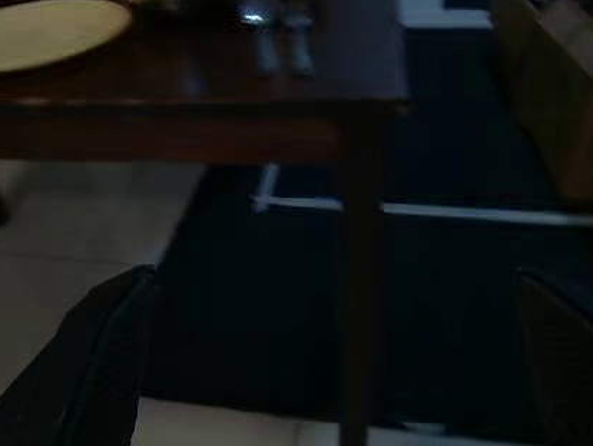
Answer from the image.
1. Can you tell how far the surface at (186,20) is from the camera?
The camera is 61.5 cm from the surface at (186,20).
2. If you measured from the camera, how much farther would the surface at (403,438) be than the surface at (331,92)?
Looks like 44.1 cm.
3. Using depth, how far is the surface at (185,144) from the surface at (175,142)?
Around 0.9 cm.
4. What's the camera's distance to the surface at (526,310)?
I'd estimate 10.3 cm.
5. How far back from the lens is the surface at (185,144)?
Its depth is about 49.3 cm.
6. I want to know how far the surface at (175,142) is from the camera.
That's 49.2 cm.
